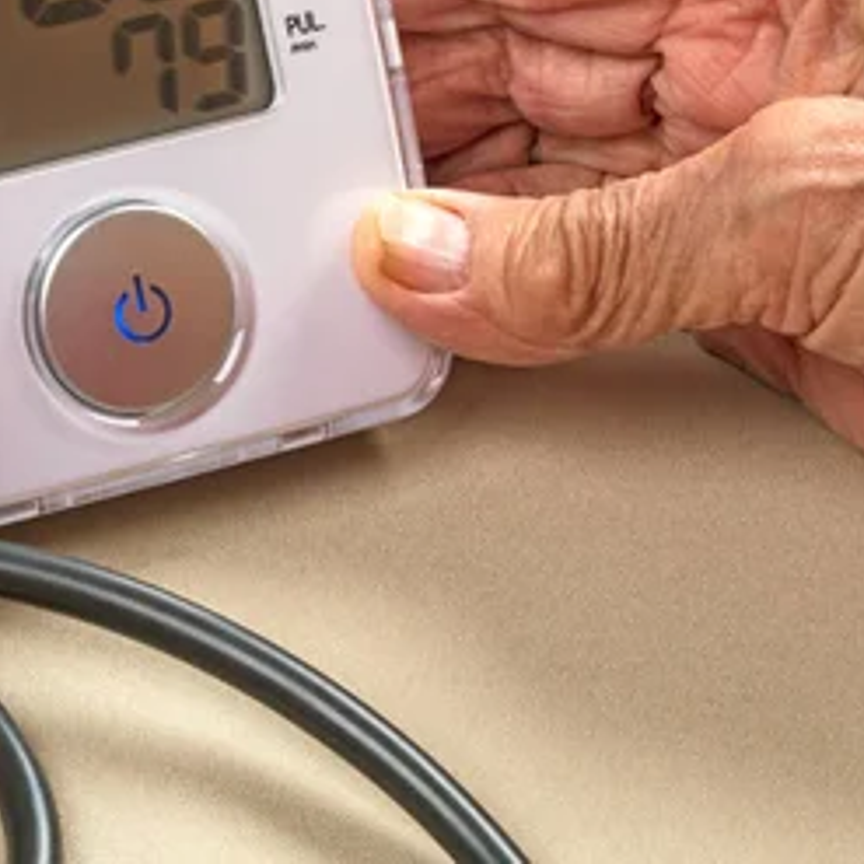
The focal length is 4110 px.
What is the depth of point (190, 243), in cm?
58.5
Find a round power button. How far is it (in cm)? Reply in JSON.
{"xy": [134, 309], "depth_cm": 58.4}
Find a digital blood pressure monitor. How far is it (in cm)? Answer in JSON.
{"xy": [50, 12], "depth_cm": 58.1}
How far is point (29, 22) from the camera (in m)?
0.580
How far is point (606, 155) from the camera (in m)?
0.634
